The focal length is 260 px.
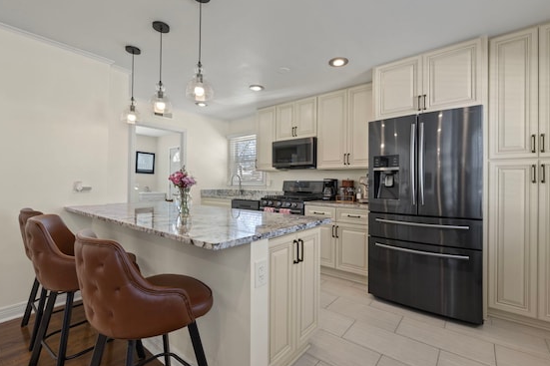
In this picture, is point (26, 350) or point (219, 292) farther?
point (26, 350)

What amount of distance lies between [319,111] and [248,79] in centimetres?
109

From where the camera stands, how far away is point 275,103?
4.20 meters

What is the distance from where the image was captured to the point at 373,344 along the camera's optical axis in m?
1.84

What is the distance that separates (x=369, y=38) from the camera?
7.43 ft

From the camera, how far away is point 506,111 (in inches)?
81.7

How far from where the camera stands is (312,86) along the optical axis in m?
3.43

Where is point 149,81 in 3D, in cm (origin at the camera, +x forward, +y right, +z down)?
(343, -156, -127)

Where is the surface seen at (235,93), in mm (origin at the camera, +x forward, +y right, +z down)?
(3775, -546, -1262)

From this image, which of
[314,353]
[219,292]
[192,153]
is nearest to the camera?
[219,292]

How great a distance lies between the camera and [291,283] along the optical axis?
1.56 meters

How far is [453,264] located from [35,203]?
3.68m

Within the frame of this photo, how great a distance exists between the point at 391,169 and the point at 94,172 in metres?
3.00

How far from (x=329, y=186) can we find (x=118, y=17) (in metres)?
2.94

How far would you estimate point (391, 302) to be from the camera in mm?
2483

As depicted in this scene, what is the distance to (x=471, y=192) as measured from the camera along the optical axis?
2026 mm

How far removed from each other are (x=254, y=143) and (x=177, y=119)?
4.53 feet

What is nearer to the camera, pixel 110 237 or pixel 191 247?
pixel 191 247

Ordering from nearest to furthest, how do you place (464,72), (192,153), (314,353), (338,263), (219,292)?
(219,292) < (314,353) < (464,72) < (338,263) < (192,153)

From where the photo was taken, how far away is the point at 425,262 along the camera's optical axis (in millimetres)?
2213

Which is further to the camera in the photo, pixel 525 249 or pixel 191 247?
pixel 525 249

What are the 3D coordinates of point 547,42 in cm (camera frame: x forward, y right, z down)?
(193, 212, -109)

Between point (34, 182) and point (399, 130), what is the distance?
334 centimetres
